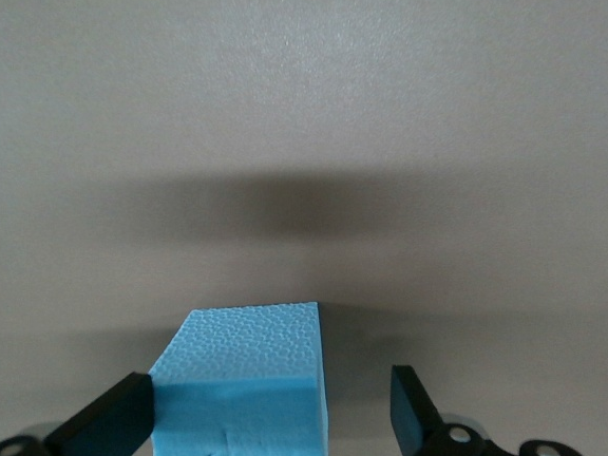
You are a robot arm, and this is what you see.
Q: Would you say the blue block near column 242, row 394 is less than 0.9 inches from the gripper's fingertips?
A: no
